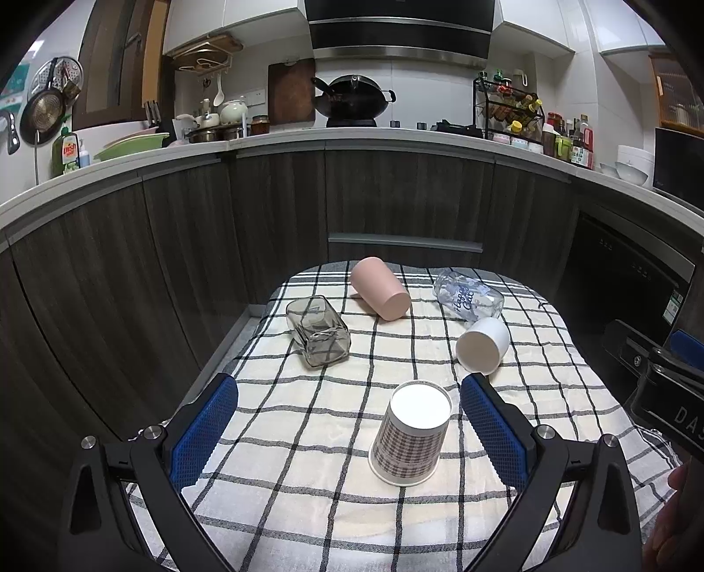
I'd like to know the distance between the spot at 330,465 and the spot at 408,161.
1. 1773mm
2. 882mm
2. 882mm
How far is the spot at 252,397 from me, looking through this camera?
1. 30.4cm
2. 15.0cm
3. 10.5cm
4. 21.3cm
1. 30.4cm
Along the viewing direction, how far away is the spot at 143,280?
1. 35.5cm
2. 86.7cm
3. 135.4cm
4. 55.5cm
4. 55.5cm
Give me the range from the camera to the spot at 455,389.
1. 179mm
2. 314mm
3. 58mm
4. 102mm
2. 314mm
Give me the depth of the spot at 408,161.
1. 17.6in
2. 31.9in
2. 31.9in
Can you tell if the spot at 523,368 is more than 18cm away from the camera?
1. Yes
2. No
1. Yes
